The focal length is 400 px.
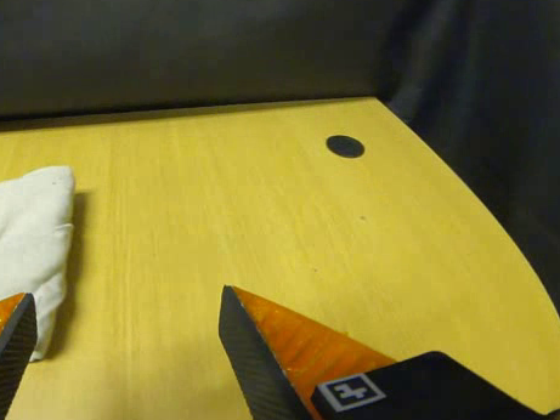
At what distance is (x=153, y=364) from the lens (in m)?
0.282

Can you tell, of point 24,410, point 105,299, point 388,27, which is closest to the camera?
point 24,410

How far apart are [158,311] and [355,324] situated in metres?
0.178

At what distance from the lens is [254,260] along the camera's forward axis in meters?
0.384

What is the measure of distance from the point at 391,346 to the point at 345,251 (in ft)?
0.418

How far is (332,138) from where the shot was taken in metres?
0.574

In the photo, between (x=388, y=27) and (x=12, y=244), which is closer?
(x=12, y=244)

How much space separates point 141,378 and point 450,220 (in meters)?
0.402

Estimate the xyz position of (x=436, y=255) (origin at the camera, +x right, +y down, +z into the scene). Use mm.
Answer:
(188, 66, 433)

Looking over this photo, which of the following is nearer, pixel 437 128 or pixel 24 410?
pixel 24 410

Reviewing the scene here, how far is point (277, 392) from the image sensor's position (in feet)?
0.343

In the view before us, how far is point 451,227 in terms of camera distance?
18.59 inches

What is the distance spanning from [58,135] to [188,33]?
0.800ft

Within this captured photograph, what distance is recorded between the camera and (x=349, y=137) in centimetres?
58.5

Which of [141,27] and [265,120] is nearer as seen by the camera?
[141,27]

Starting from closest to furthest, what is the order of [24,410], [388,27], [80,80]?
[24,410]
[80,80]
[388,27]

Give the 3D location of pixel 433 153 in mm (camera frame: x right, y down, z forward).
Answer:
(251, -84, 590)

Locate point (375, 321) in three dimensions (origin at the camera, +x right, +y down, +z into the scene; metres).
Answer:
(0.099, 0.119, 0.356)

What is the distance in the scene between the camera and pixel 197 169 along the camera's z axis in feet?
1.545

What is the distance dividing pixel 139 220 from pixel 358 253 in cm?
23.6

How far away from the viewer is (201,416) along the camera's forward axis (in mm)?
260

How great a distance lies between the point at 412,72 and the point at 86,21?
22.20 inches

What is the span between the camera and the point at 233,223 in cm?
41.4
